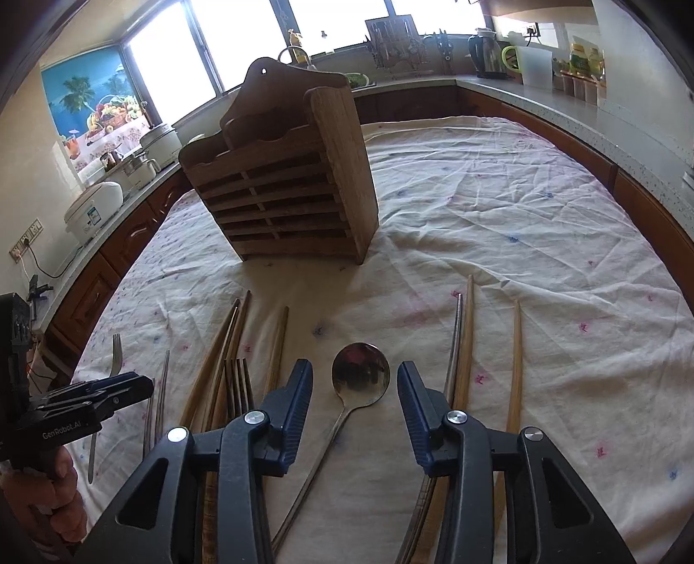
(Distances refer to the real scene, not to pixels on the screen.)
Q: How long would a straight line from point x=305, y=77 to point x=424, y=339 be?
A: ~0.216 metres
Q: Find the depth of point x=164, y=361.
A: ~0.202 metres
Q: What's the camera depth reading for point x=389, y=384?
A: ~0.141 metres
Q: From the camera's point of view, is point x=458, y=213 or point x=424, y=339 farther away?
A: point x=458, y=213
